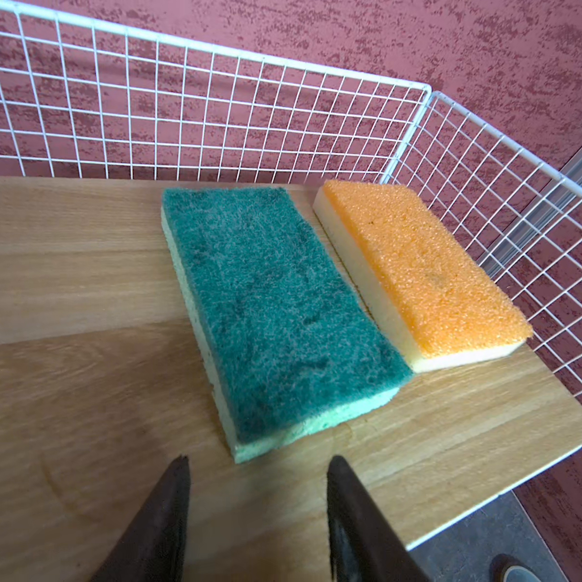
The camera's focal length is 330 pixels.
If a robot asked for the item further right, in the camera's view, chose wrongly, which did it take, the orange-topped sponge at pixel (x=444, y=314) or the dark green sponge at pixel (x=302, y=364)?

the dark green sponge

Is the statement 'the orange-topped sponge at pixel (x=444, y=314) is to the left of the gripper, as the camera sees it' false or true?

false

